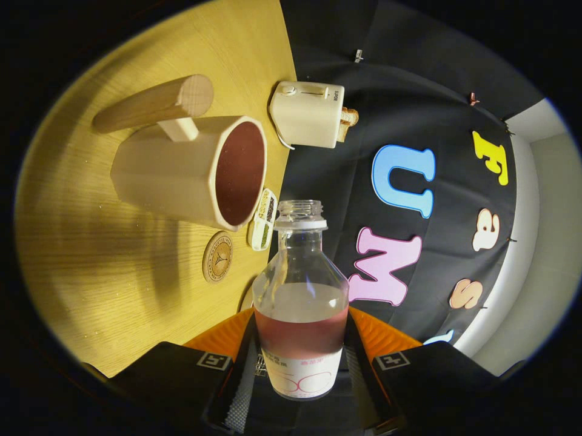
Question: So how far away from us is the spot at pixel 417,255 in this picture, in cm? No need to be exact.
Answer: 69 centimeters

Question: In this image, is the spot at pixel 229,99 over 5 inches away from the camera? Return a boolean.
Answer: true

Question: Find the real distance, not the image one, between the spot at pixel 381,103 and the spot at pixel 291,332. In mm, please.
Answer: 970 millimeters

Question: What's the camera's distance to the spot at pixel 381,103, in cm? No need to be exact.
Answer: 68 centimeters

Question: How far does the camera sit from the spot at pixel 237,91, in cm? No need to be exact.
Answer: 24 centimeters

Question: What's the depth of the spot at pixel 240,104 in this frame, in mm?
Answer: 265 millimeters

